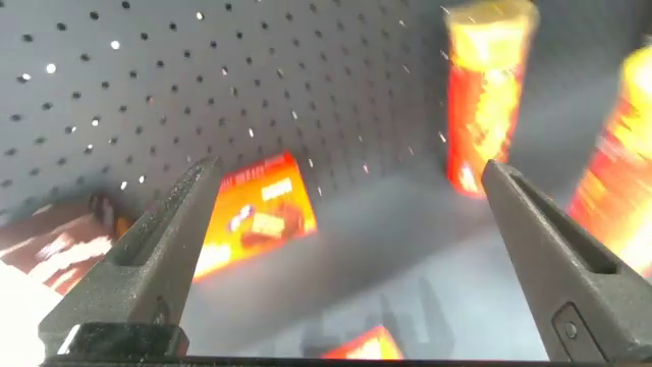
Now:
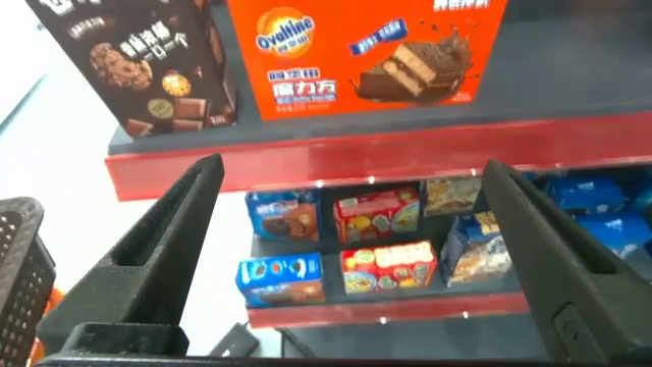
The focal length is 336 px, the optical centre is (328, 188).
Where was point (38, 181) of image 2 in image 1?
out of view
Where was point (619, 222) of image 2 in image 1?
hidden
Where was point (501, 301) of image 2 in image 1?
out of view
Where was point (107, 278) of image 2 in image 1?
on the gripper
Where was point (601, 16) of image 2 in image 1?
[477, 239]
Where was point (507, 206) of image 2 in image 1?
on the gripper
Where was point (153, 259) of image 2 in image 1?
on the gripper
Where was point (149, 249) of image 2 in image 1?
on the gripper
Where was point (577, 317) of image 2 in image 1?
on the gripper
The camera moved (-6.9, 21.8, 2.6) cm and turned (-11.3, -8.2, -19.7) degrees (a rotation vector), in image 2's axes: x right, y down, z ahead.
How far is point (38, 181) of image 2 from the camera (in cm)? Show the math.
In image 1: out of view, so can't triangulate
Estimated depth ≈ 147.1 cm
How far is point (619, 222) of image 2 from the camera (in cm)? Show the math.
In image 1: hidden, so can't triangulate
Estimated depth ≈ 49.7 cm
